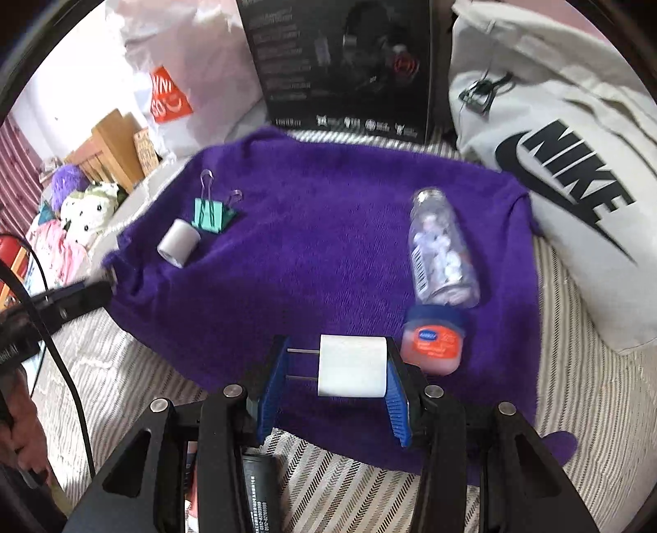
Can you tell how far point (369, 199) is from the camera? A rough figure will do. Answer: 201 millimeters
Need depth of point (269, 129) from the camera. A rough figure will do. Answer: 229 millimeters
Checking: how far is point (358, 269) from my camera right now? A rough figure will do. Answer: 169 millimeters
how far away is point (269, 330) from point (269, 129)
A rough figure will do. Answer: 208 millimeters
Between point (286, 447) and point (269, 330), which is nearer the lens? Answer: point (286, 447)
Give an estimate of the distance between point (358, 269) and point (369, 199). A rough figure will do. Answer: 69 millimeters
